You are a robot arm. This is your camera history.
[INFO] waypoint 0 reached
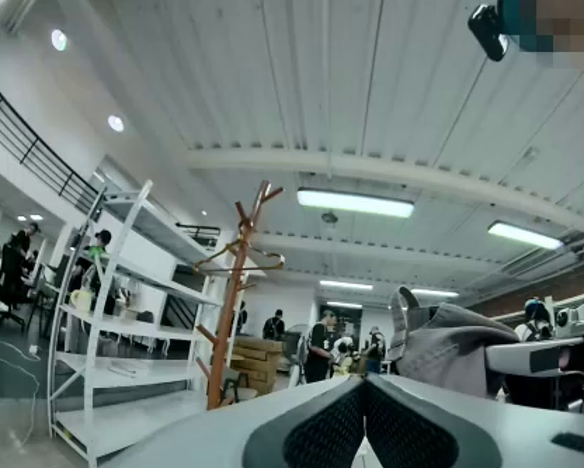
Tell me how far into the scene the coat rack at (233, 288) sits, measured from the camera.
Around 64 centimetres.
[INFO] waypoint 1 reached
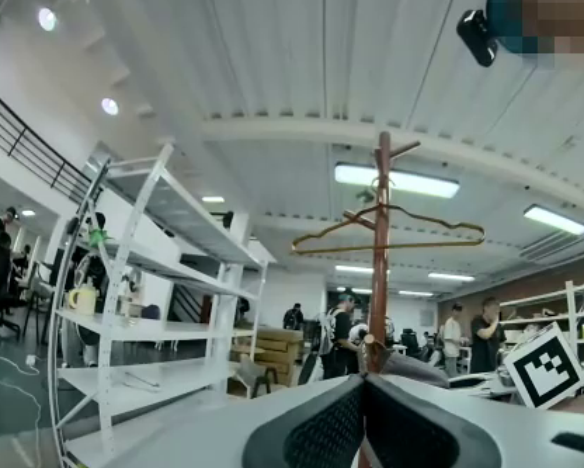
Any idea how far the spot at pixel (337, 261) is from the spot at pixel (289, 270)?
They're about 145 centimetres apart.
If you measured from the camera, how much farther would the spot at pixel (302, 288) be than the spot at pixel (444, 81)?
Close to 408 centimetres.
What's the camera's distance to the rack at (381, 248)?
40 centimetres from the camera.
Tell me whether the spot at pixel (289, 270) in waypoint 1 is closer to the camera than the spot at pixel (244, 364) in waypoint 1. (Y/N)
N.
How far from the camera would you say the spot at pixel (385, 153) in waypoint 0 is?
Roughly 188 centimetres from the viewpoint.
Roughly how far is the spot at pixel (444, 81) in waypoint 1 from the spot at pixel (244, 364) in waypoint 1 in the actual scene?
About 302 centimetres apart.
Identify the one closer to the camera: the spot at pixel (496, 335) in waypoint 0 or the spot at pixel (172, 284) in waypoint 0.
The spot at pixel (496, 335) in waypoint 0 is nearer the lens.
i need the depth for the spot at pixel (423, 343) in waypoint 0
I'd estimate 17 centimetres.
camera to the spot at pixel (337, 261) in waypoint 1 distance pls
Roughly 453 centimetres from the viewpoint.
